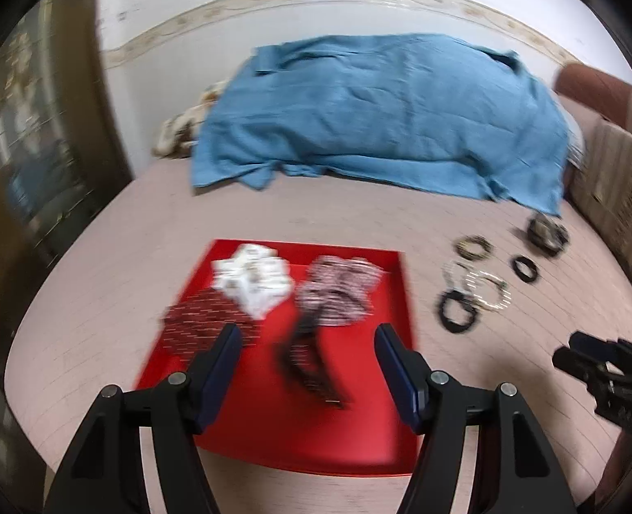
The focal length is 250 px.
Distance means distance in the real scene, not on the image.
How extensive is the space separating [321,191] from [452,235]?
0.250m

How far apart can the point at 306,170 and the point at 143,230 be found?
0.364 metres

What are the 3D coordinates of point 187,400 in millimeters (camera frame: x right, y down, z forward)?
(-41, 46, 64)

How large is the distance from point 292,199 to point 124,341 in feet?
1.165

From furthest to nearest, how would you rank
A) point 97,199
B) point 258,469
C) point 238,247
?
point 97,199 → point 238,247 → point 258,469

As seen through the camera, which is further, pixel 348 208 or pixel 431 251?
pixel 348 208

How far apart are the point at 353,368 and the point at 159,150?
0.820m

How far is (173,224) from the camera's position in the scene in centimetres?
40.3

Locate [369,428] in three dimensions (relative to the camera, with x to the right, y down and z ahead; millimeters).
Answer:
(45, 139, 167)

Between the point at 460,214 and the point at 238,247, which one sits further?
the point at 460,214

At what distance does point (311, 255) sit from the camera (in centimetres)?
30.0

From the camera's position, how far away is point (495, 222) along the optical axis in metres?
0.386

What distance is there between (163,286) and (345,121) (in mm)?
448

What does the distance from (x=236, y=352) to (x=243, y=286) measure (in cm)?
13.6

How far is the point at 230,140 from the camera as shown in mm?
506

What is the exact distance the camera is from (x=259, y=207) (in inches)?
16.77

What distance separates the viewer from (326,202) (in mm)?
432

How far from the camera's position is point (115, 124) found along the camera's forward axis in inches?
27.45

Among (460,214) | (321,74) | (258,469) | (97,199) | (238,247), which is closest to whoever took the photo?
(258,469)

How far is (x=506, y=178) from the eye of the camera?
48.1cm

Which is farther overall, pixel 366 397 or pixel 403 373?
pixel 366 397

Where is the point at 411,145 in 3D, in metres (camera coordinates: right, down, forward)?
(0.203, -0.237, 0.469)

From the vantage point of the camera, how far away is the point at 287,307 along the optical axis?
10.37 inches
